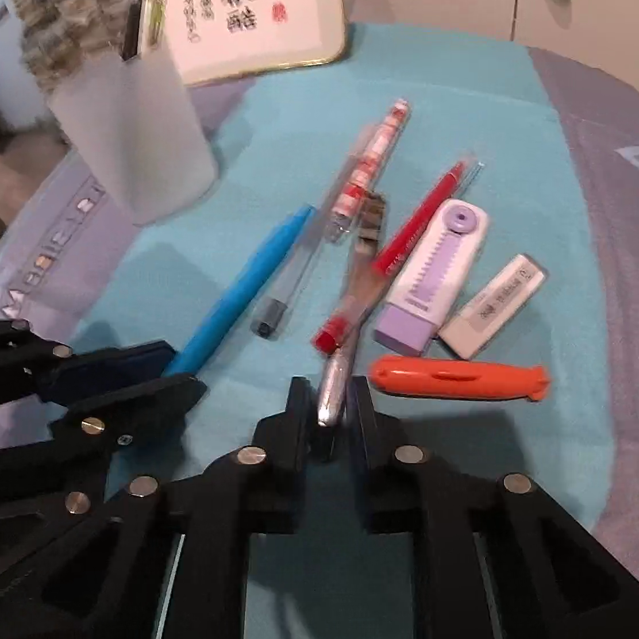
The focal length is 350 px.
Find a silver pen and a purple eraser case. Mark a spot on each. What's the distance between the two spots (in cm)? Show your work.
Silver pen: pixel (334, 387), depth ≈ 12.2 cm
Purple eraser case: pixel (434, 271), depth ≈ 13.4 cm
Gap across the image ≈ 5.8 cm
Depth gap = 13.4 − 12.2 = 1.2 cm
Distance = √(gap across the image² + depth gap²) = √(5.8² + 1.2²) = 5.9 cm
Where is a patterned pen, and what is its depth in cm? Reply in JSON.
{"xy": [370, 162], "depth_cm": 18.4}
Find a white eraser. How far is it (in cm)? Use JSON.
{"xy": [493, 302], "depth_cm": 12.9}
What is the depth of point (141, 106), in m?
0.13
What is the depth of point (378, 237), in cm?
15.8
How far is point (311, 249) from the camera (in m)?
0.16
